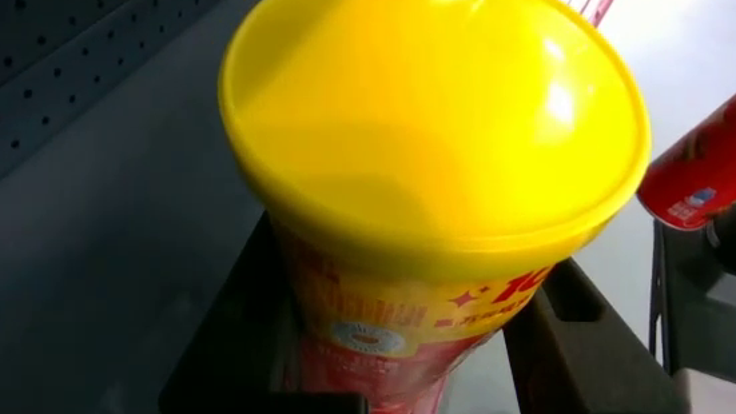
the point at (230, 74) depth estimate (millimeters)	65
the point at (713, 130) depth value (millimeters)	294
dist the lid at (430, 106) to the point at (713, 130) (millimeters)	322
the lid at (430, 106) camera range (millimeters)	65
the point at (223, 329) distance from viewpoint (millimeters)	75
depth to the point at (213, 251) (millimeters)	274
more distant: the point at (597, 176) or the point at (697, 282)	point at (697, 282)
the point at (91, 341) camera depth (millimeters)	238
